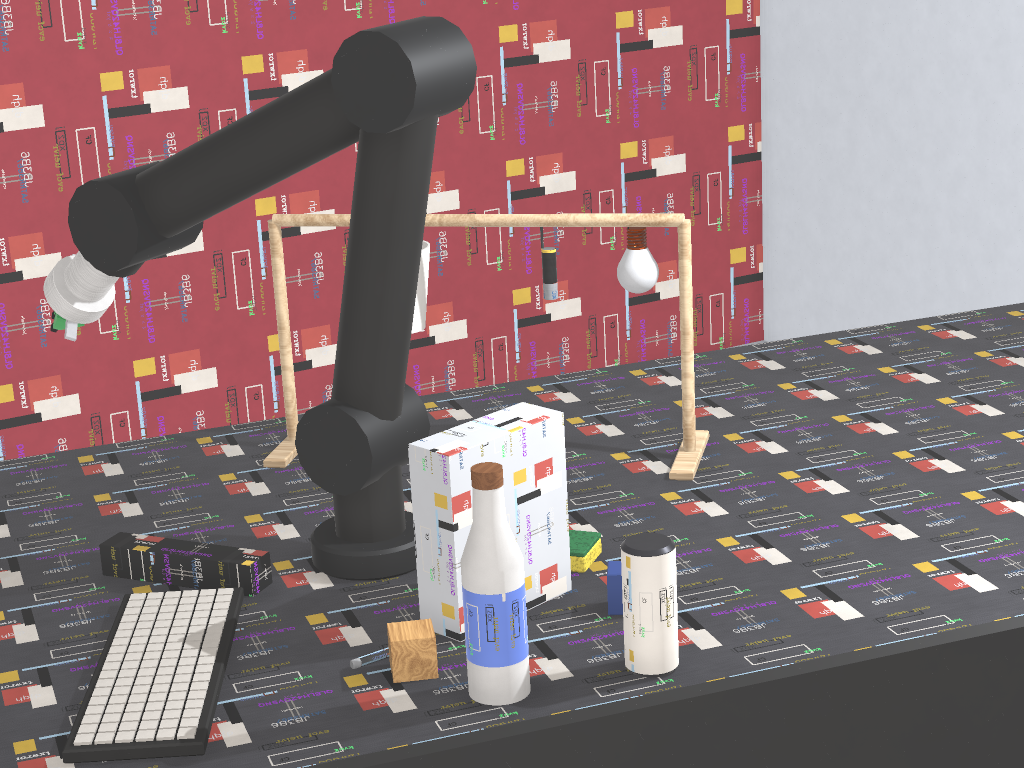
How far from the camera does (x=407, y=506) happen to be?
2351 millimetres

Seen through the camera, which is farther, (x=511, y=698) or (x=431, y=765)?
(x=511, y=698)

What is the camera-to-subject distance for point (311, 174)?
5.274 metres

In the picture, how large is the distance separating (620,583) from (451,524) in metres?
0.199

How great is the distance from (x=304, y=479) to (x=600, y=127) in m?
3.371

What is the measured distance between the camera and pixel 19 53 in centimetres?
482.0

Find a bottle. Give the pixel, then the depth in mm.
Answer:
(494, 597), 1802 mm

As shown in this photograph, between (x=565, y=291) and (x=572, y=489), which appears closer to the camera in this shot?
(x=572, y=489)

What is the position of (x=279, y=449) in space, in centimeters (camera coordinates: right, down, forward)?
(-30.7, 8.7, 254.1)

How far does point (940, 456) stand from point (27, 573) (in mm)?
1125

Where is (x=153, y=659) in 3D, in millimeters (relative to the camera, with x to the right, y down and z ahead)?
(-361, 278, 1935)

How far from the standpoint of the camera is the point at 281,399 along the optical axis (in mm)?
5398

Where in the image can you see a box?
(527, 506)

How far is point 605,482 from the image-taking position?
94.29 inches

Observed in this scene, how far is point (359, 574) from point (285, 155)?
0.469 m

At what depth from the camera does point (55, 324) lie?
2.325 m

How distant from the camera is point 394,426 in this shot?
2.120 m

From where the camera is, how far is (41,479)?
251.2 cm

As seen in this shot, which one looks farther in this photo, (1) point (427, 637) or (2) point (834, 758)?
(1) point (427, 637)
